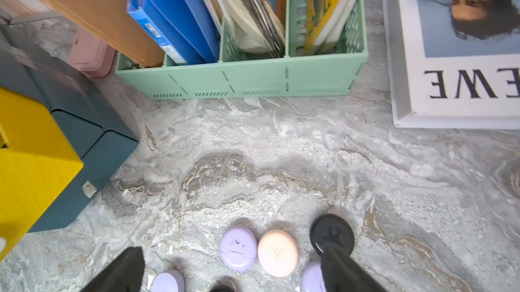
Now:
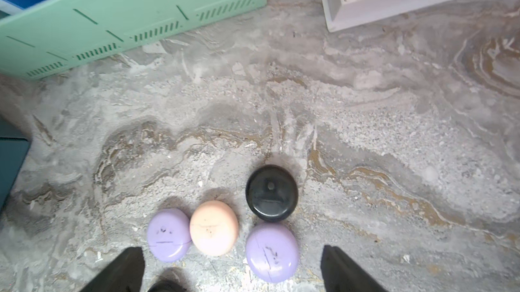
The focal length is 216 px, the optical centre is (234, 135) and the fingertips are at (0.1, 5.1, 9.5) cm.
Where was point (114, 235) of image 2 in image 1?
[188, 236]
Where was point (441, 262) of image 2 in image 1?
out of view
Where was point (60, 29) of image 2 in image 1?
[202, 78]
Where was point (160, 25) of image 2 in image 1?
[266, 90]
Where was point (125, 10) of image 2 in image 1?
[252, 78]
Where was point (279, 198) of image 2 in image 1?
[340, 243]
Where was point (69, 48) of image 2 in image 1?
[195, 88]
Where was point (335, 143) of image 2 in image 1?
[389, 212]
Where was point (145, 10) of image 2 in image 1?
[264, 80]
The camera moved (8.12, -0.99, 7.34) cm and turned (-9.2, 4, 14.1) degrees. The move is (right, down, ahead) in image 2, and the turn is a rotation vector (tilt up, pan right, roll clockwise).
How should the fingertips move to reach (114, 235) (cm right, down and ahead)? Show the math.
Match in image 1: (188, 236)
Lens distortion: small
Without the rotation = (188, 236) rotated by (9.2, -4, -14.1) degrees = (196, 207)
Shift in x = 196 - 114 = 82 px
Pixels from centre = 196 - 234 = -38 px
Depth = (focal length * move right - pixels from centre * move ahead) / shift = (216 * 8.12 - (-38) * 7.34) / 82 = (1753.92 - (-278.92)) / 82 = 2032.84 / 82 = 24.8 cm
Right of the camera: about -13.8 cm
Down from the camera: about 10.8 cm
Offset = (right, down, depth) - fingertips = (-13.8, 10.8, 24.8) - (0.1, 5.1, 9.5) = (-13.9, 5.7, 15.3) cm
Would the fingertips close on that exact spot? no
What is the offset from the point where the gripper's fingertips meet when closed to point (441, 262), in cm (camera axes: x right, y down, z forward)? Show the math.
Match in image 1: out of view, so can't triangulate
Depth: about 18.2 cm
Right of the camera: about 17.5 cm
Down from the camera: about 10.1 cm
Offset = (right, down, depth) - fingertips = (17.5, 10.1, 18.2) - (0.1, 5.1, 9.5) = (17.4, 5.0, 8.7) cm
Would the fingertips close on that exact spot? no
